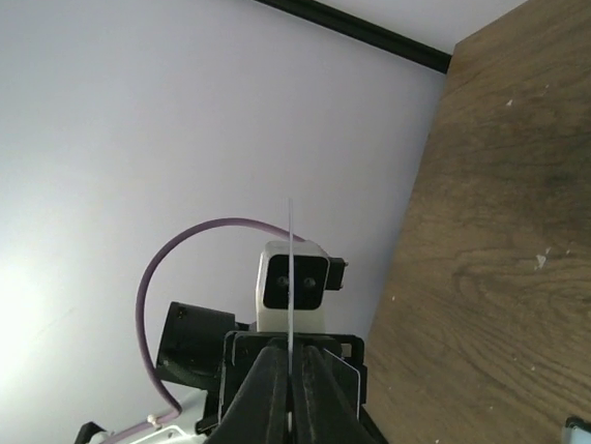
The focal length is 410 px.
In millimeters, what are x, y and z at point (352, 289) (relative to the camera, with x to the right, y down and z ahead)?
(119, 141, 850)

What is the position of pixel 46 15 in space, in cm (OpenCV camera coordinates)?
(-44.0, -36.6, 69.4)

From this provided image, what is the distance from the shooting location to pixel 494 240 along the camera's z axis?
529 mm

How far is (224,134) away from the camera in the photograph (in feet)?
2.542

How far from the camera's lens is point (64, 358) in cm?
74.7

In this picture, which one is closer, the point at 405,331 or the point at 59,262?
the point at 405,331

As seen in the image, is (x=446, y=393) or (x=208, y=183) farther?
(x=208, y=183)

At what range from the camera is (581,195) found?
1.387ft

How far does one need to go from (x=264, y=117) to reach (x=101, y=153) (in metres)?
0.311

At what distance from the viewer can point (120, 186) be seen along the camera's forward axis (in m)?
0.742

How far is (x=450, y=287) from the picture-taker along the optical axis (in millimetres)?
589

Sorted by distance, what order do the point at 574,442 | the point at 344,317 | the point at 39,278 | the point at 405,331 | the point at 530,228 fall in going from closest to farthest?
the point at 574,442, the point at 530,228, the point at 405,331, the point at 39,278, the point at 344,317

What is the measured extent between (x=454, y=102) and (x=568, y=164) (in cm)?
31.0

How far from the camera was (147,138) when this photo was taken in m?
0.746

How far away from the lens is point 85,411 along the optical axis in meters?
0.754

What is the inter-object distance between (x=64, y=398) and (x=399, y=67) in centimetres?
93.1

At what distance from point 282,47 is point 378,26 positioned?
196 millimetres

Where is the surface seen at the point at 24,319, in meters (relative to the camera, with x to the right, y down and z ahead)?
(-0.502, 0.180, 0.725)

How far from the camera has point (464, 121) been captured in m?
0.675

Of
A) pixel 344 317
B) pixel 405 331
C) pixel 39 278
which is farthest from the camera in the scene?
pixel 344 317

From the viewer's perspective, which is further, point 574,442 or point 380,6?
point 380,6

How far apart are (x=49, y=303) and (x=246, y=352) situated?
63.7cm

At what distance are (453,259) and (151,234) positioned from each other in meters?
0.534
